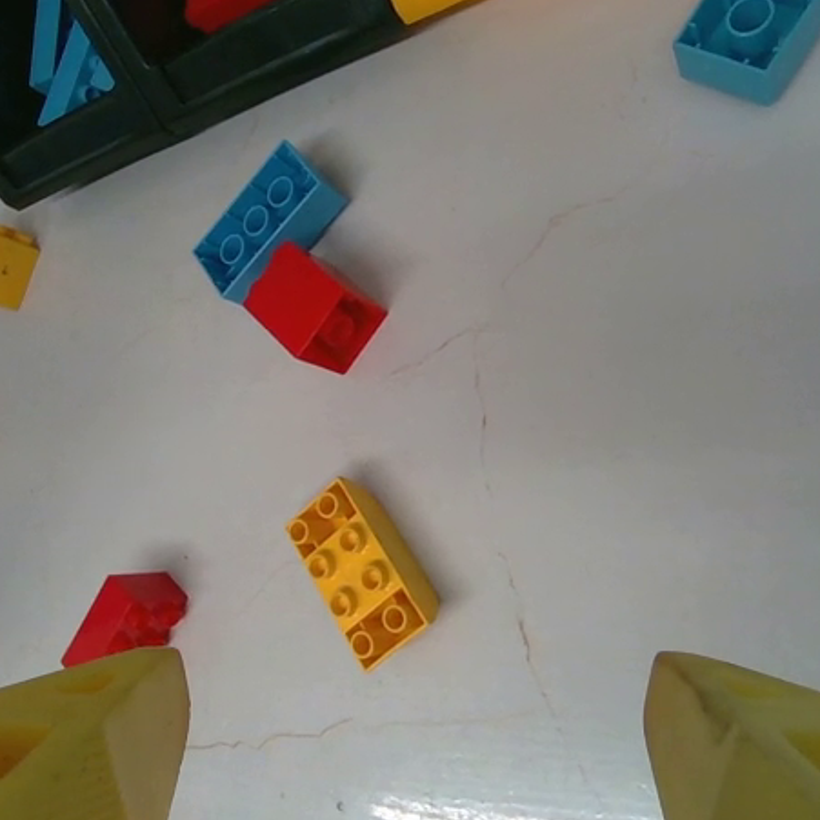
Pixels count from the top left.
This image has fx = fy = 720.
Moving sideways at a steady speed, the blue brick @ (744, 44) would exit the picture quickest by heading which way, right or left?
Right

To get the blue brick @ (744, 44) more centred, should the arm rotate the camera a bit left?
No

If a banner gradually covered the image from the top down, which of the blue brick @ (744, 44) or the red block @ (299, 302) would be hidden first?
The blue brick

